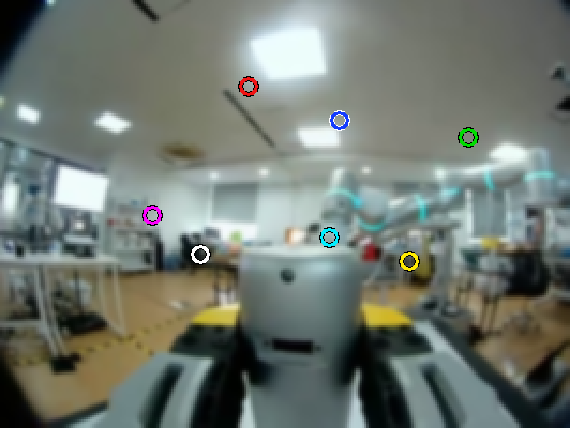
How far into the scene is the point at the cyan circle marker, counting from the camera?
approx. 0.55 meters
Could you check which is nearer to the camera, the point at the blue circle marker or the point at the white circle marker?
the point at the blue circle marker
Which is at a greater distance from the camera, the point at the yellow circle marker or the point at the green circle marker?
the point at the yellow circle marker
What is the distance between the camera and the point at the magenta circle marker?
approx. 4.54 meters
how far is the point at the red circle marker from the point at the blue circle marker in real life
approx. 1.36 meters
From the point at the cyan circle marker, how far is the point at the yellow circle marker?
approx. 4.58 meters
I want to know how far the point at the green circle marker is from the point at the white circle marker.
approx. 6.29 meters
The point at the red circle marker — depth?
approx. 2.12 meters
